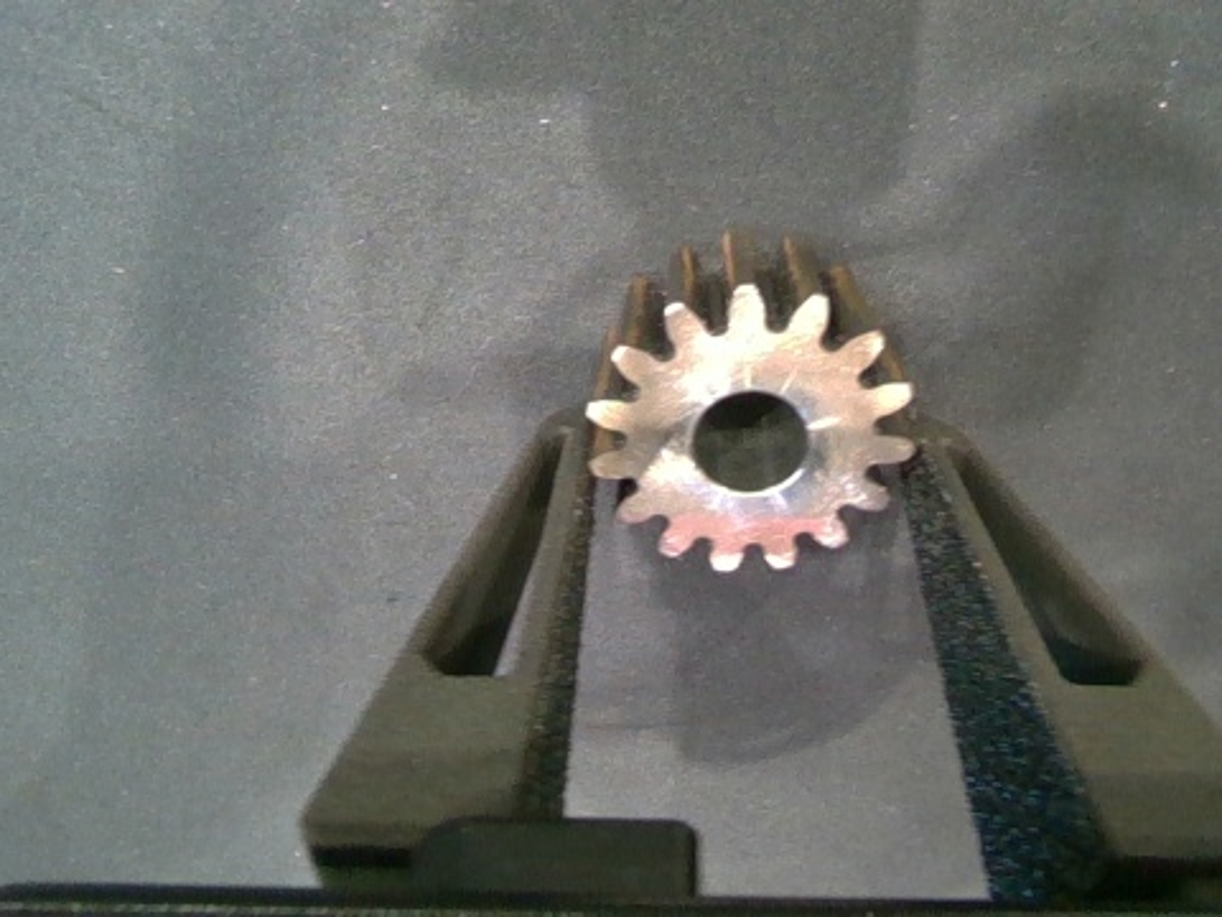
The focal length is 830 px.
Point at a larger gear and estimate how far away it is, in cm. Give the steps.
Location: (749, 360)
Endpoints: (615, 432), (875, 420)
Size in the image = √((875 − 615)² + (432 − 420)²) = 260 px
Real size ≈ 3.3 cm
Distance = focal length × real size / size in the image = 830 × 3.3 / 260 = 10.5 cm
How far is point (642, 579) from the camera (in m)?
0.148
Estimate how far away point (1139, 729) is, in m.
0.071
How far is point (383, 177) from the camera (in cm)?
11.2
